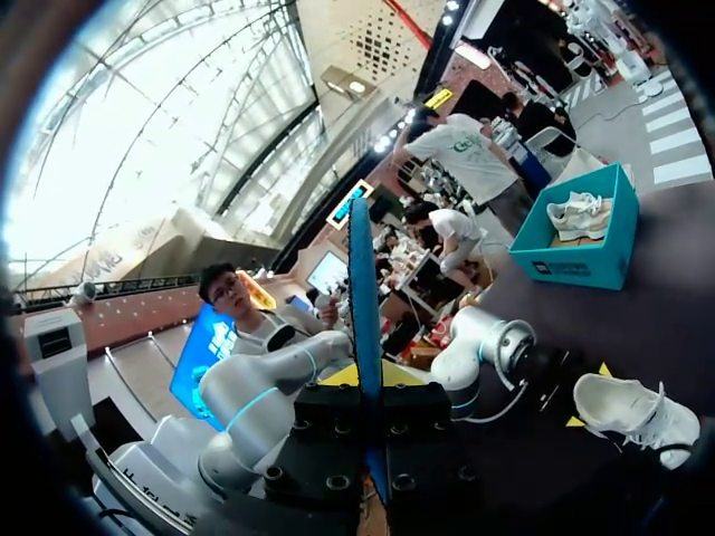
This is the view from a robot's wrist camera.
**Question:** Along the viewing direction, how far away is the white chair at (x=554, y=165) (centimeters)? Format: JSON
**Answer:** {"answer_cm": 194.2}

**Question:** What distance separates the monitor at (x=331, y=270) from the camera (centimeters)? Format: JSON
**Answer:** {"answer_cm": 765.3}

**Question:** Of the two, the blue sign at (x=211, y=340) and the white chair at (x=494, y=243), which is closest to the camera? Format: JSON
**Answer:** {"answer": "blue sign"}

